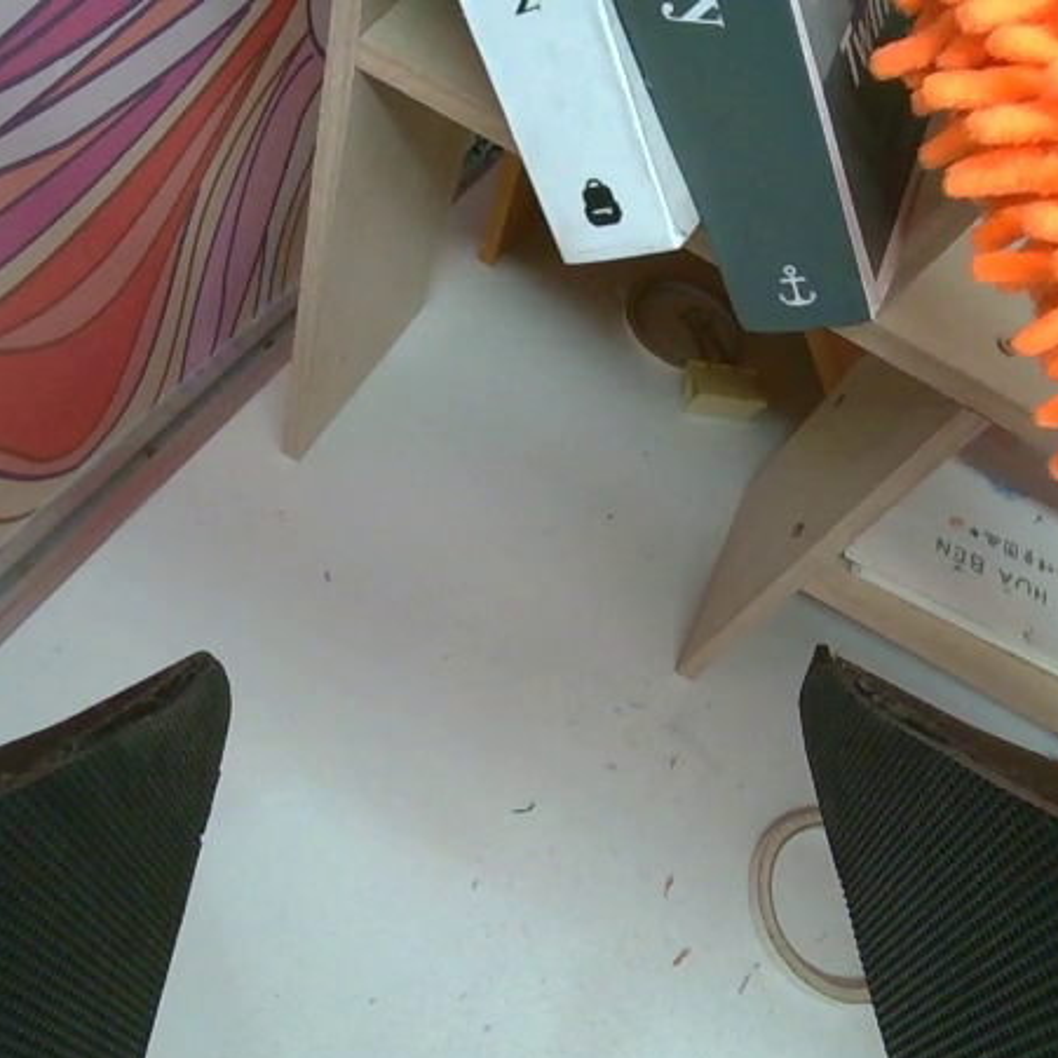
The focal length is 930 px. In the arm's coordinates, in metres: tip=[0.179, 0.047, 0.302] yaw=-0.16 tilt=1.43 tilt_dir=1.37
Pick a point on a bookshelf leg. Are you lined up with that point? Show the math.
Bookshelf leg: pixel (876, 439)
Where the gripper would land if lowered straight down: (321, 949)
Error right in the picture ≈ 0.190 m
Error up in the picture ≈ 0.182 m
Picture right, in the arm's axes = (cos(yaw), sin(yaw)) = (cos(-0.16), sin(-0.16)) = (0.987, -0.159)
Picture up, in the arm's axes = (-sin(yaw), cos(yaw)) = (0.159, 0.987)
Move = error right × picture right + error up × picture up = 0.190 × (0.987, -0.159) + 0.182 × (0.159, 0.987) = (0.216, 0.149) m
Target = tip + move = (0.179, 0.047) + (0.216, 0.149) = (0.395, 0.196) m
Length of the move = √(0.216² + 0.149²) = 0.262 m
Lined up (within 0.02 m)? 0.262 ≥ 0.02, so no
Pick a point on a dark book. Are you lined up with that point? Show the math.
Dark book: pixel (796, 146)
Where the gripper would land if lowered straight down: (321, 949)
Error right in the picture ≈ 0.069 m
Error up in the picture ≈ 0.147 m
Picture right, in the arm's axes = (cos(yaw), sin(yaw)) = (cos(-0.16), sin(-0.16)) = (0.987, -0.159)
Picture up, in the arm's axes = (-sin(yaw), cos(yaw)) = (0.159, 0.987)
Move = error right × picture right + error up × picture up = 0.069 × (0.987, -0.159) + 0.147 × (0.159, 0.987) = (0.091, 0.134) m
Target = tip + move = (0.179, 0.047) + (0.091, 0.134) = (0.270, 0.181) m
Length of the move = √(0.091² + 0.134²) = 0.162 m
Lined up (within 0.02 m)? 0.162 ≥ 0.02, so no
